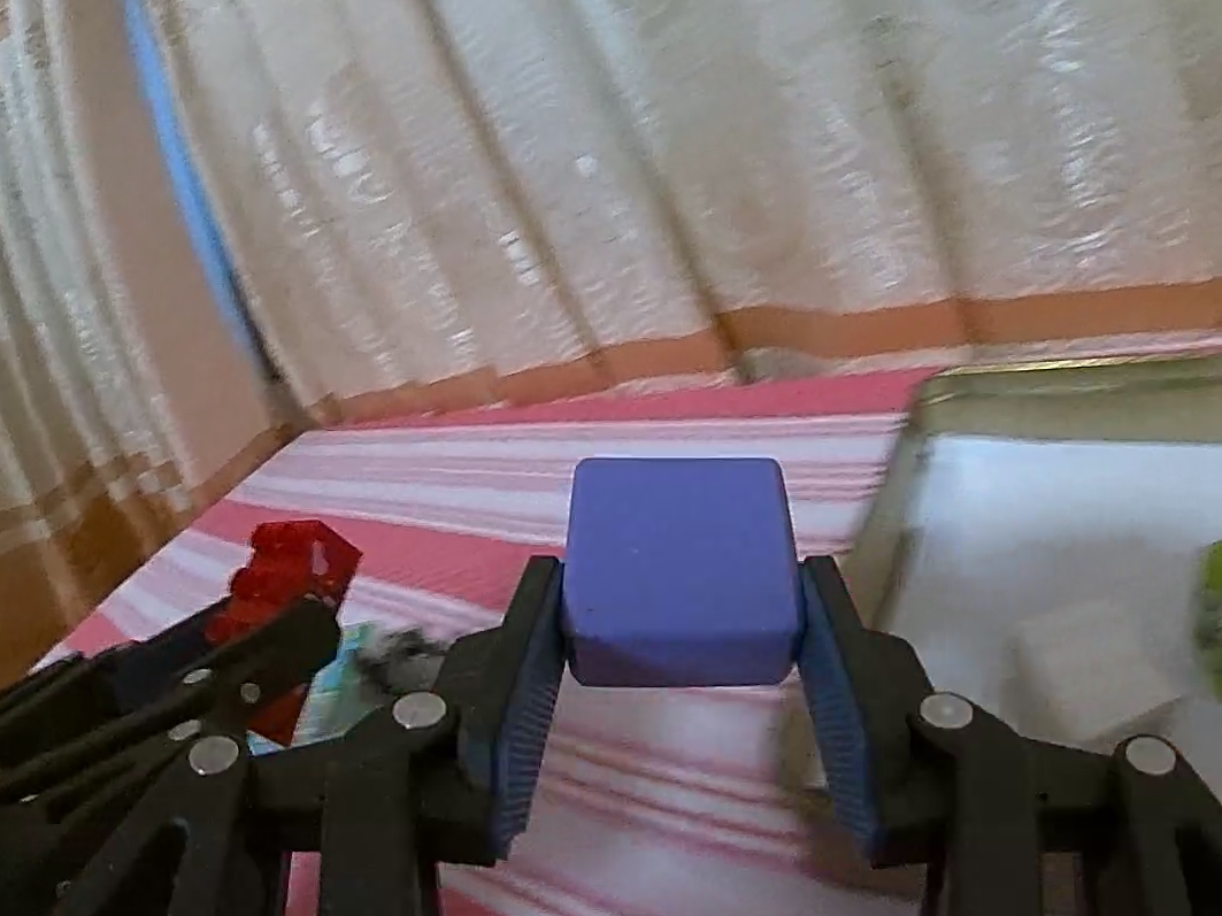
Out of the purple-blue block and the tray, closest to the camera is the purple-blue block.
